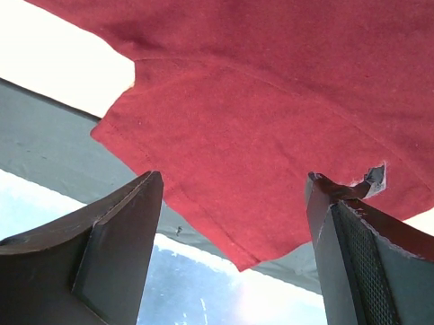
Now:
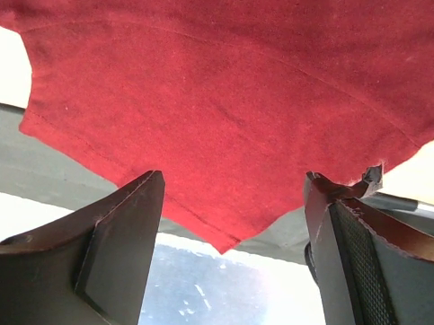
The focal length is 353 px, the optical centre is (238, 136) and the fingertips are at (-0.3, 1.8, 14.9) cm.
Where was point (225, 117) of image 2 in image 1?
[281, 153]
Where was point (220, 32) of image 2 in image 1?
[299, 87]
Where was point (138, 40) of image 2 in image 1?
[227, 81]
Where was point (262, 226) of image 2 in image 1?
[284, 251]
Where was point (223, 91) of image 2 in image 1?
[285, 131]
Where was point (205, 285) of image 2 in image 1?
[210, 299]
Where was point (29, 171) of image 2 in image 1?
[79, 172]
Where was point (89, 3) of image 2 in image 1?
[197, 46]
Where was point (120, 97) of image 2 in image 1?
[192, 122]
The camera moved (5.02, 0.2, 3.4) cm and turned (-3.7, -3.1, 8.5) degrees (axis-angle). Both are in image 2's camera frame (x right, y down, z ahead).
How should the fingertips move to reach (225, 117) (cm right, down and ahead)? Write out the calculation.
Match in image 1: (281, 153)
Lens distortion: small
Without the rotation = (281, 153) rotated by (3.7, 3.1, -8.5) degrees = (301, 122)
Shift in x = 301 - 225 = 76 px
Pixels from centre = 301 - 238 = 63 px
Depth = (focal length * move right - pixels from centre * move ahead) / shift = (353 * 5.02 - 63 * 3.4) / 76 = (1772.06 - 214.2) / 76 = 1557.86 / 76 = 20.5 cm
Right of the camera = (x - centre x) * depth / focal length = (225 - 238) * 20.5 / 353 = -0.8 cm
Down from the camera = (y - centre y) * depth / focal length = (117 - 136) * 20.5 / 353 = -1.1 cm
Offset = (right, down, depth) - fingertips = (-0.8, -1.1, 20.5) - (-0.3, 1.8, 14.9) = (-0.5, -2.9, 5.6) cm
If I closed now, would that point be between the fingertips? no
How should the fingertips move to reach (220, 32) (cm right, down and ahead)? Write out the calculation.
Match in image 1: (299, 87)
Lens distortion: small
Without the rotation = (299, 87) rotated by (3.7, 3.1, -8.5) degrees = (310, 53)
Shift in x = 310 - 220 = 90 px
Pixels from centre = 310 - 238 = 72 px
Depth = (focal length * move right - pixels from centre * move ahead) / shift = (353 * 5.02 - 72 * 3.4) / 90 = (1772.06 - 244.8) / 90 = 1527.26 / 90 = 17.0 cm
Right of the camera = (x - centre x) * depth / focal length = (220 - 238) * 17.0 / 353 = -0.9 cm
Down from the camera = (y - centre y) * depth / focal length = (32 - 136) * 17.0 / 353 = -5.0 cm
Offset = (right, down, depth) - fingertips = (-0.9, -5.0, 17.0) - (-0.3, 1.8, 14.9) = (-0.6, -6.8, 2.1) cm
If I closed now, would that point be between the fingertips? no
